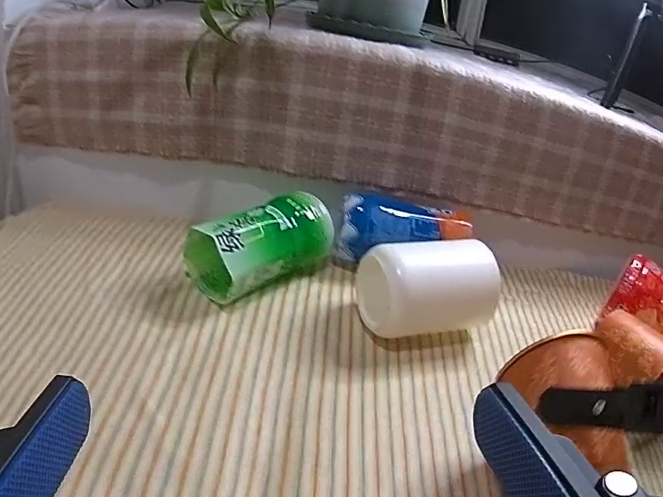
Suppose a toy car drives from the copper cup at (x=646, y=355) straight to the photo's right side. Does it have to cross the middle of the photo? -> no
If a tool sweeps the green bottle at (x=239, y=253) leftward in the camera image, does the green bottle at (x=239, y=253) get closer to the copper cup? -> no
